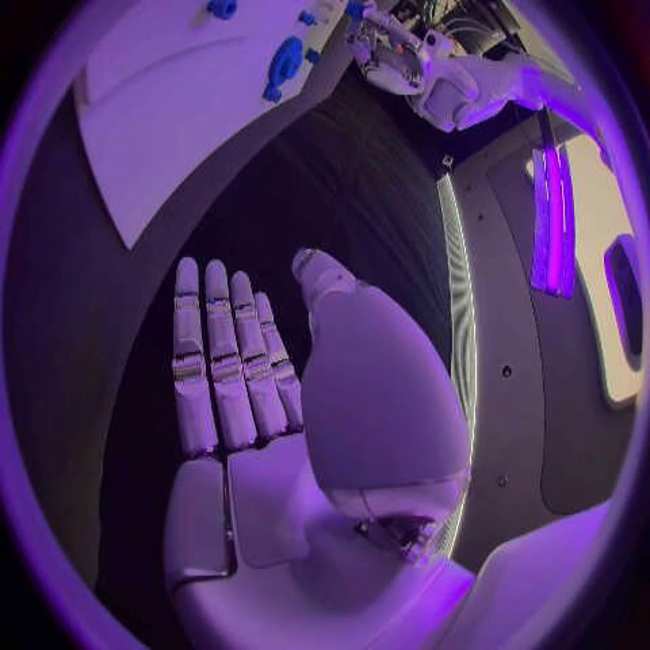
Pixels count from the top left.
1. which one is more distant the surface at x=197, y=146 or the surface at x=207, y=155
surface at x=207, y=155
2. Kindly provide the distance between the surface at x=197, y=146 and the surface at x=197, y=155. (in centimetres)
1.0
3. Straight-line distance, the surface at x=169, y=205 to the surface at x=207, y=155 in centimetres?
6.4
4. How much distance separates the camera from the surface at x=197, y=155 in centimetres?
13.1
